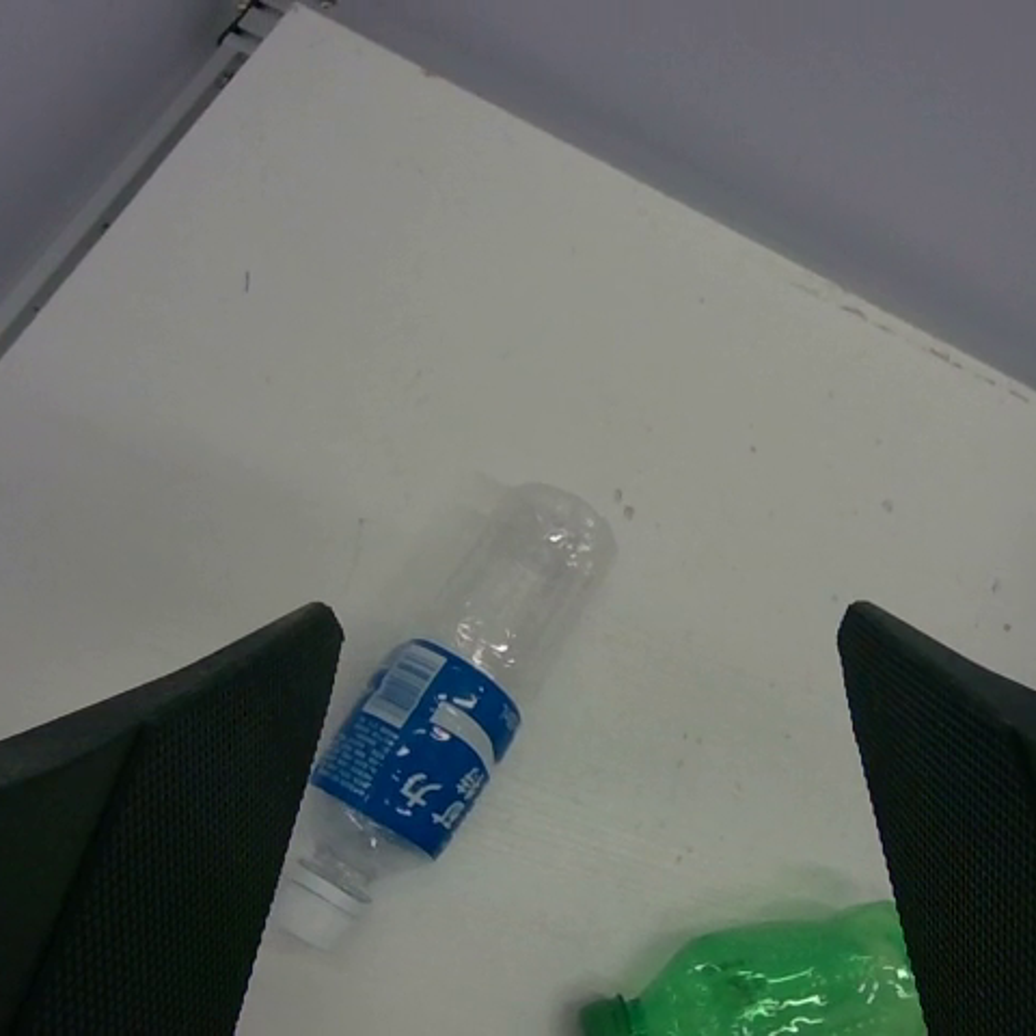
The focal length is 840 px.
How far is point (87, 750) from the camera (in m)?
0.084
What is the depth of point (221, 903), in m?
0.109
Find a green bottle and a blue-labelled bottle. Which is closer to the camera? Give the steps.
Green bottle: at (829, 976), depth ≈ 36.0 cm
Blue-labelled bottle: at (402, 775), depth ≈ 31.7 cm
Depths: 31.7 < 36.0
Closer: blue-labelled bottle
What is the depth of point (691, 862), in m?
0.405
